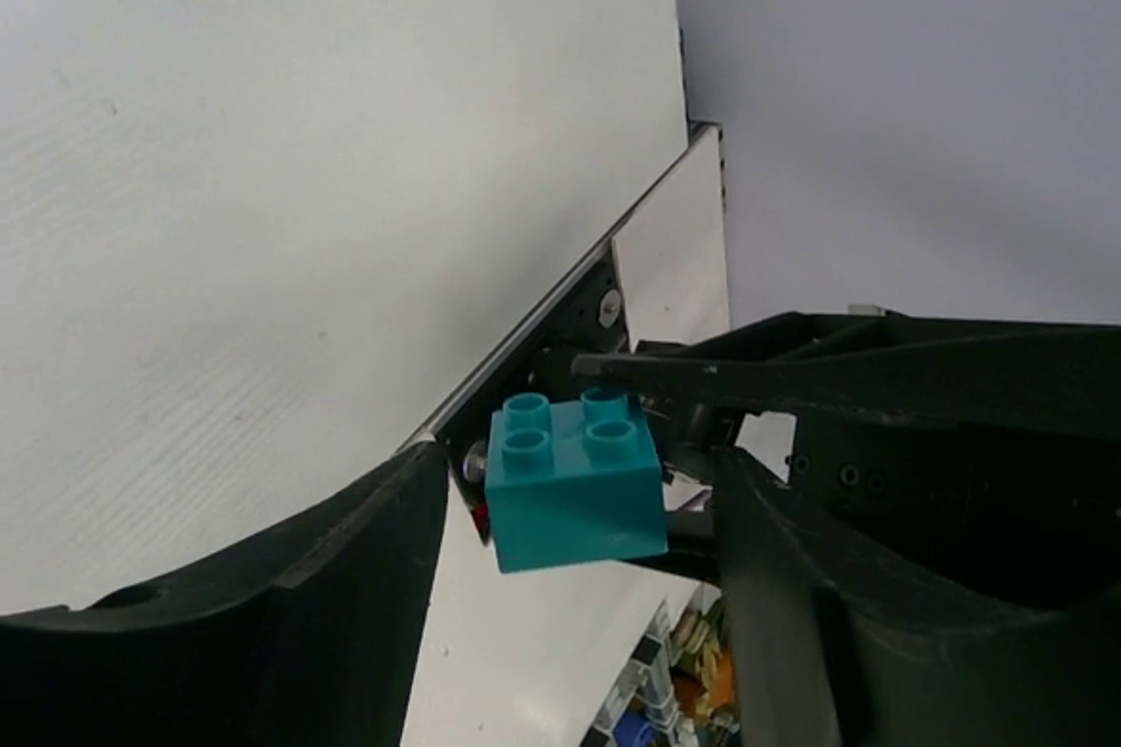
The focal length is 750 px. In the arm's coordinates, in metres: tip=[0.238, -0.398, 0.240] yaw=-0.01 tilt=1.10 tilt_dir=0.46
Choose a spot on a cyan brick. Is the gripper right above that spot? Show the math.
Cyan brick: at (572, 486)
Where the gripper would land: (31, 281)
Error right in the image ≈ -0.014 m (measured in the arm's xy plane; from this camera angle, the point appears right of the landing spot)
Error up in the image ≈ 0.006 m (measured in the arm's xy plane; from this camera angle, the point appears below the landing spot)
Image right, in the arm's axes = (cos(yaw), sin(yaw)) = (cos(-0.01), sin(-0.01)) = (1.000, -0.010)
Image up, in the arm's axes = (-sin(yaw), cos(yaw)) = (0.010, 1.000)
Move = error right × image right + error up × image up = -0.014 × (1.000, -0.010) + 0.006 × (0.010, 1.000) = (-0.014, 0.006) m
Goal = tip + move = (0.238, -0.398) + (-0.014, 0.006) = (0.224, -0.392) m
Length of the move = √((-0.014)² + 0.006²) = 0.015 m
Lined up (within 0.02 m)? 0.015 < 0.02, so yes
